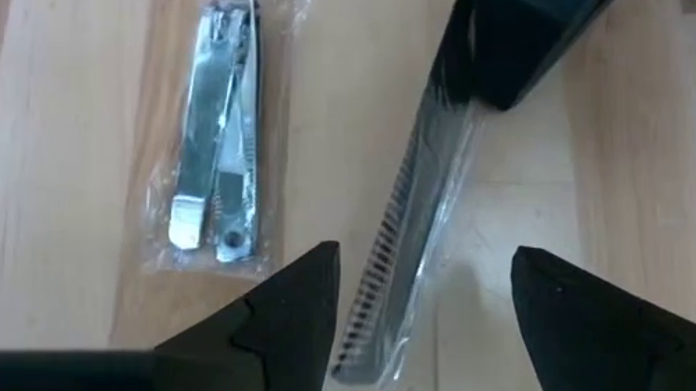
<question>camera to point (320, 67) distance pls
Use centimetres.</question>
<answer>14.0 centimetres</answer>
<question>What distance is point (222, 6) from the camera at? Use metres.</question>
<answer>0.135 metres</answer>
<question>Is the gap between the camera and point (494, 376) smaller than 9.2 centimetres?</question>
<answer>no</answer>
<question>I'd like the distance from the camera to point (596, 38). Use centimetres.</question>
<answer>13.9 centimetres</answer>
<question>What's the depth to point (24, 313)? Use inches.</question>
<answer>5.1 inches</answer>
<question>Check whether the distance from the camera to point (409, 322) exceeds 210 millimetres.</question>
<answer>no</answer>
